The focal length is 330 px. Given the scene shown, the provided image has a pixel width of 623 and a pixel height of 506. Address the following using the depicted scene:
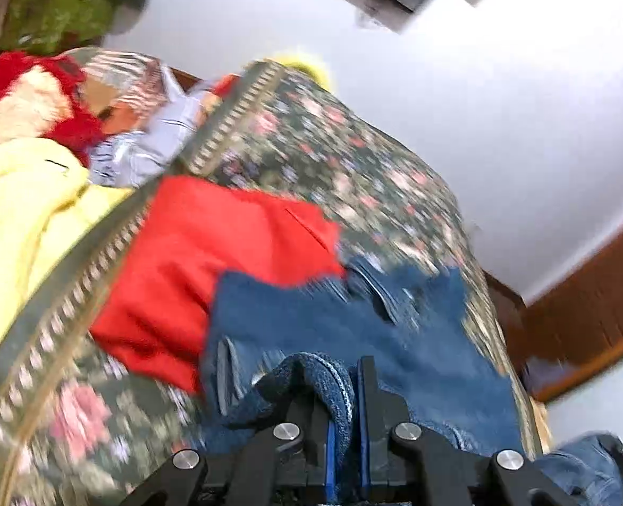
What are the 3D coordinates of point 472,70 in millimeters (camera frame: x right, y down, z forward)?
(689, -851, 1177)

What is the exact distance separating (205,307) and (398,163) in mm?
646

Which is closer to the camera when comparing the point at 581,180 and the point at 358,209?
the point at 358,209

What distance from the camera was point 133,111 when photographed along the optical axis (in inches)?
27.09

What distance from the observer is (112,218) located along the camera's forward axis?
0.312m

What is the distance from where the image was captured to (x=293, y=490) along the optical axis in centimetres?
5.9

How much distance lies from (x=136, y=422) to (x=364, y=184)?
1.925 ft

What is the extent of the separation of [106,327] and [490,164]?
1753 mm

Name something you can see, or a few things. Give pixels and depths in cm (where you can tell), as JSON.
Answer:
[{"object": "denim jacket", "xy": [401, 346], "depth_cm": 33.9}, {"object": "yellow garment", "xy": [2, 219]}, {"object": "folded red garment", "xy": [210, 272], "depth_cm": 27.7}, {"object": "floral bedspread", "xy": [348, 166], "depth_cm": 64.4}, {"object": "red plush toy", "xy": [18, 102]}]

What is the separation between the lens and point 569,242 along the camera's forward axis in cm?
173.1

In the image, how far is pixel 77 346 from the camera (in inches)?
8.20

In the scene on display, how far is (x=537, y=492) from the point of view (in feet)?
0.133

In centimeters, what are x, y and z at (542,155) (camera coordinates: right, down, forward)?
(121.8, -56.5, 138.2)

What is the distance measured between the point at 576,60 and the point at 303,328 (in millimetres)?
1785

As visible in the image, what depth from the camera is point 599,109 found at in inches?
43.63

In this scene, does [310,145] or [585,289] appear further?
[585,289]

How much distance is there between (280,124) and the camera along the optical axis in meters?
0.547

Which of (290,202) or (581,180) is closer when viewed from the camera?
(290,202)
